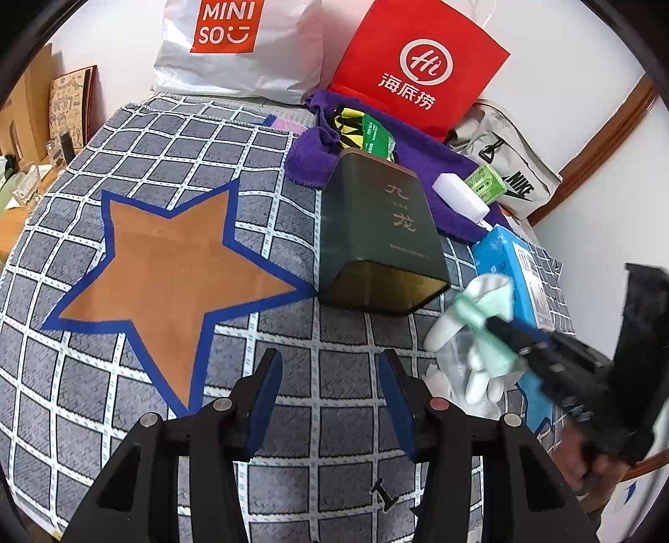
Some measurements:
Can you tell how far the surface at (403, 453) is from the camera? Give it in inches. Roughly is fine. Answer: 6
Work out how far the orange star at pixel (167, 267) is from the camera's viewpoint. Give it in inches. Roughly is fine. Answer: 6
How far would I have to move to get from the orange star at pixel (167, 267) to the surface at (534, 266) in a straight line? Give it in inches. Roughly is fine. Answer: 16
